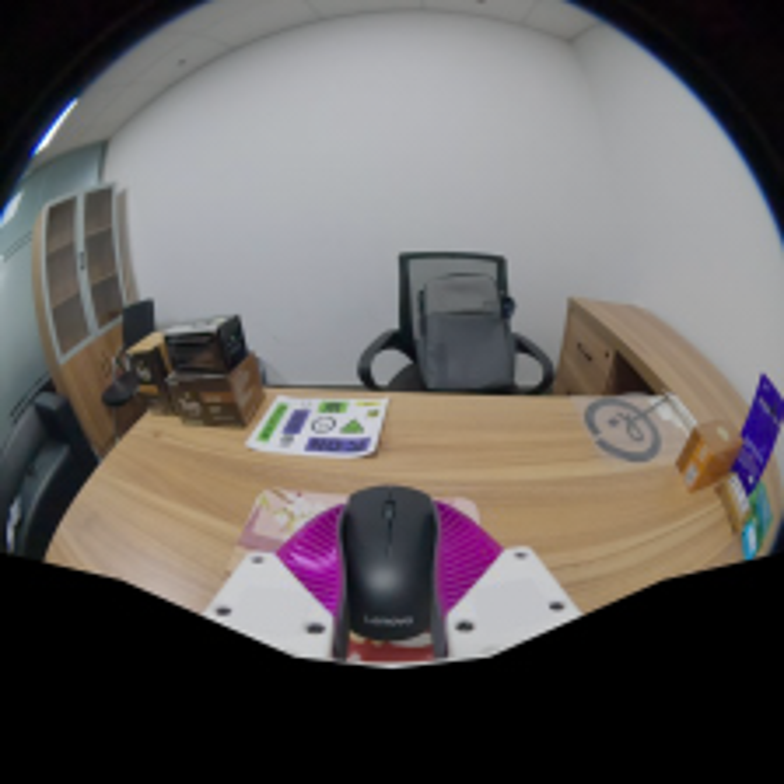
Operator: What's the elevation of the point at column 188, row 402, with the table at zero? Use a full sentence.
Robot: Relative to the table, the height of the point at column 188, row 402 is 5.1 cm.
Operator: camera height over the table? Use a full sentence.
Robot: The camera is 28.6 cm above the table.
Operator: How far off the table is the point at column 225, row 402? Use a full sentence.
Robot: Measured up from the table, the point at column 225, row 402 is at 4.9 cm.
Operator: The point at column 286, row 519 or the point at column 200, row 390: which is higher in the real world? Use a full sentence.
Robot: Of the point at column 286, row 519 and the point at column 200, row 390, the point at column 200, row 390 is higher.
